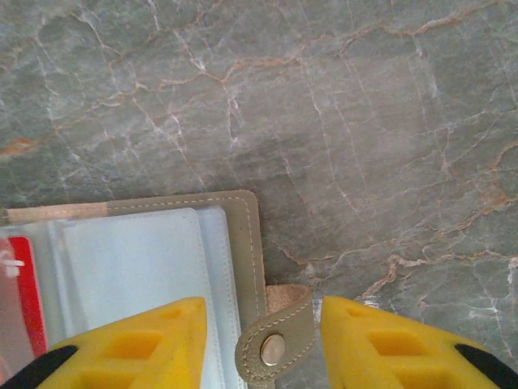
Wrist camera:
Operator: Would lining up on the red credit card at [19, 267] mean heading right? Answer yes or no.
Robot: No.
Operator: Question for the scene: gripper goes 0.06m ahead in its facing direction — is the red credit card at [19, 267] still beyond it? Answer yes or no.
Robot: No.
